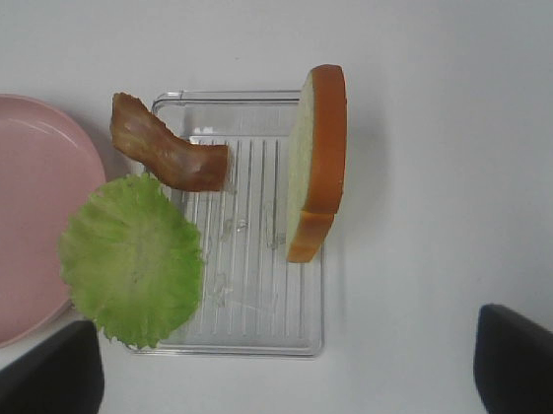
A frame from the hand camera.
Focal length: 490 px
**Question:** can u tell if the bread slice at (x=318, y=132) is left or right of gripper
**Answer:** Right

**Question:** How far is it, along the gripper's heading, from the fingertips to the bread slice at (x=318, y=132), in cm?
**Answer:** 16.1 centimeters

